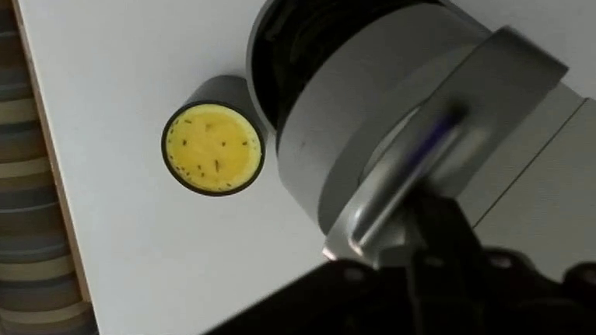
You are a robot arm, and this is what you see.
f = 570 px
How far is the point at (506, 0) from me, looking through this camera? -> Its depth is about 53.3 cm.
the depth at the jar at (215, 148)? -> 51.3 cm from the camera.
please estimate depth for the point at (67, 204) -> Roughly 65.4 cm from the viewpoint.
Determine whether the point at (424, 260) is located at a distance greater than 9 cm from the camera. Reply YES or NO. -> YES
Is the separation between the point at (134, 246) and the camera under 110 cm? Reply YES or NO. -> YES
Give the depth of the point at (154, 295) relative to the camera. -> That's 69.1 cm.
